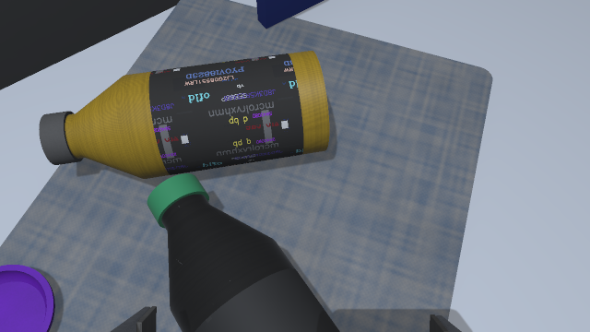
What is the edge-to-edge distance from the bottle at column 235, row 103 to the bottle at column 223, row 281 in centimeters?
0.9 cm
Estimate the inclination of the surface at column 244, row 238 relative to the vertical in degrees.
50 degrees
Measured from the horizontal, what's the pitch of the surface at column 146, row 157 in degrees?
70 degrees
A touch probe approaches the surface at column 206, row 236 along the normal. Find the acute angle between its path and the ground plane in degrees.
65 degrees
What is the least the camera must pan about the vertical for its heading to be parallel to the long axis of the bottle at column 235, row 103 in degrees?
78 degrees
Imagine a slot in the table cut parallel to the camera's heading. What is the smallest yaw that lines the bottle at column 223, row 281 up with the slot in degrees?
36 degrees
